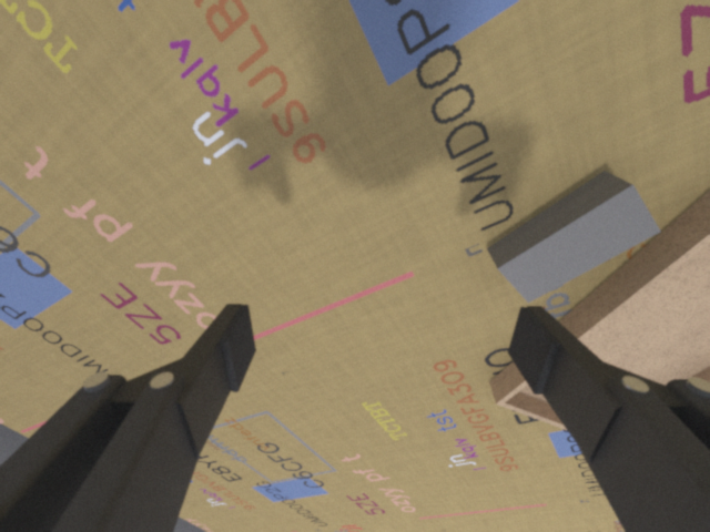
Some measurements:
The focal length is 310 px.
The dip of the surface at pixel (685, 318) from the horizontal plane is 0 deg.
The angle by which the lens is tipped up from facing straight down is 33 deg.
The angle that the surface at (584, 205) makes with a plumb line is 0 deg.
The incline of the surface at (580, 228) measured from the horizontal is 0 deg.
